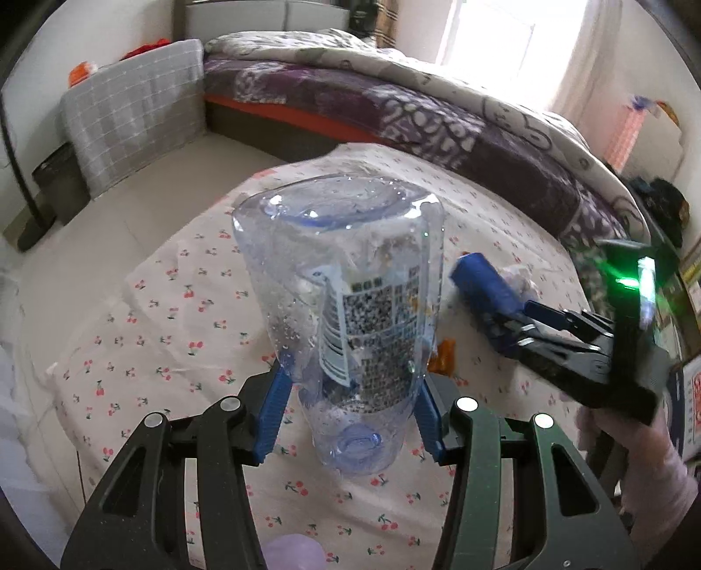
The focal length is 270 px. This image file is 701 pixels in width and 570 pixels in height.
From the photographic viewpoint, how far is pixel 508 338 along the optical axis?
207 millimetres

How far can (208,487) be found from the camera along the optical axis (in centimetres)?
4.0

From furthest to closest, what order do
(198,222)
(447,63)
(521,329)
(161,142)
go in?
(447,63)
(161,142)
(198,222)
(521,329)

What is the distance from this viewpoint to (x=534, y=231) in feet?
1.375

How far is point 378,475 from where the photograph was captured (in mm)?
182

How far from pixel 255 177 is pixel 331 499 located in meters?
0.433

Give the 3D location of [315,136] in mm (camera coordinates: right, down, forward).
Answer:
(-107, -453, 722)

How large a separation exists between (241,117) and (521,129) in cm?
99.5

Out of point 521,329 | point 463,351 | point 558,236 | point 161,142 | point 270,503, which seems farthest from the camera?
point 161,142

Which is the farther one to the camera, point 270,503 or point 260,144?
point 260,144

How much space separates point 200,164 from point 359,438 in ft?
3.682

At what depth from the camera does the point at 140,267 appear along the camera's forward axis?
0.840 ft

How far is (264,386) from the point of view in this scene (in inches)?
3.29

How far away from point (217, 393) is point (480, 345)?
268 millimetres

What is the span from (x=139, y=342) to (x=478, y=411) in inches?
11.38

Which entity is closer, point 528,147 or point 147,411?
point 147,411

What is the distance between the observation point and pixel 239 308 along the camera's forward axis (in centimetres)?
25.4

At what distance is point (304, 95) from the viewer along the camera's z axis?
2.083ft

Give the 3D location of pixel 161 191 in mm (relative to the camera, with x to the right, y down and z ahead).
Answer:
(-684, -342, 753)

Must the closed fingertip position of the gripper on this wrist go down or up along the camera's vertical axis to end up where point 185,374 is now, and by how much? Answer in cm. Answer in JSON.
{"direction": "down", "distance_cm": 4.5}

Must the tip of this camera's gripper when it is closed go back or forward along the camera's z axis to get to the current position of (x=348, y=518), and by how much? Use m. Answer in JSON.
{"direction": "forward", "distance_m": 0.026}

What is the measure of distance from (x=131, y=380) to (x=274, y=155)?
954mm

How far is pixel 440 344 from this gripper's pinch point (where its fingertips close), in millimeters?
141

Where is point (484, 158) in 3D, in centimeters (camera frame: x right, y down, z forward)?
(28.6, -27.6, 48.1)

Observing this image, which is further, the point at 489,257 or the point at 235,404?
the point at 489,257

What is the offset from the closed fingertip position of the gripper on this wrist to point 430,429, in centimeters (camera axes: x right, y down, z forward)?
(2.5, 1.0, -5.7)

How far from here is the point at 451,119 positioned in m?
0.497
